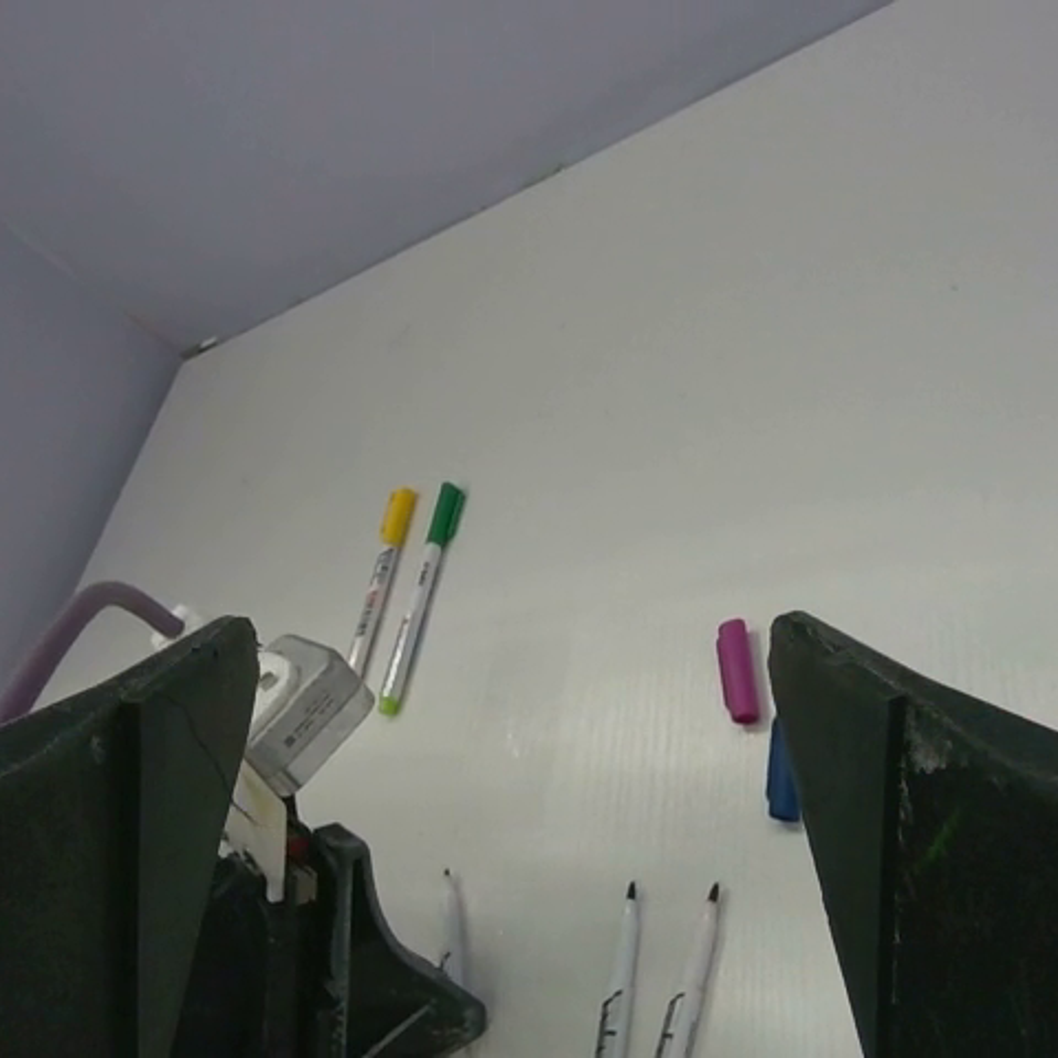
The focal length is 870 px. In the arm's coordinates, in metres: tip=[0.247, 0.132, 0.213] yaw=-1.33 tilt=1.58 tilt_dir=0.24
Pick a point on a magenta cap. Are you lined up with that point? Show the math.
Magenta cap: pixel (735, 655)
Spot straight below the gripper: (888, 910)
Offset right in the image ≈ -0.031 m
Offset up in the image ≈ 0.100 m
Image right, in the arm's axes = (cos(yaw), sin(yaw)) = (cos(-1.33), sin(-1.33)) = (0.238, -0.971)
Image up, in the arm's axes = (-sin(yaw), cos(yaw)) = (0.971, 0.238)
Move = offset right × image right + offset up × image up = -0.031 × (0.238, -0.971) + 0.100 × (0.971, 0.238) = (0.090, 0.054) m
New position = tip + move = (0.247, 0.132) + (0.090, 0.054) = (0.337, 0.186) m
Length of the move = √(0.090² + 0.054²) = 0.105 m
Lined up (within 0.02 m)? 0.105 ≥ 0.02, so no
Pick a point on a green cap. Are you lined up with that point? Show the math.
Green cap: pixel (450, 497)
Spot straight below the gripper: (888, 910)
Offset right in the image ≈ -0.182 m
Offset up in the image ≈ 0.262 m
Image right, in the arm's axes = (cos(yaw), sin(yaw)) = (cos(-1.33), sin(-1.33)) = (0.238, -0.971)
Image up, in the arm's axes = (-sin(yaw), cos(yaw)) = (0.971, 0.238)
Move = offset right × image right + offset up × image up = -0.182 × (0.238, -0.971) + 0.262 × (0.971, 0.238) = (0.211, 0.239) m
New position = tip + move = (0.247, 0.132) + (0.211, 0.239) = (0.458, 0.371) m
Length of the move = √(0.211² + 0.239²) = 0.319 m
Lined up (within 0.02 m)? 0.319 ≥ 0.02, so no
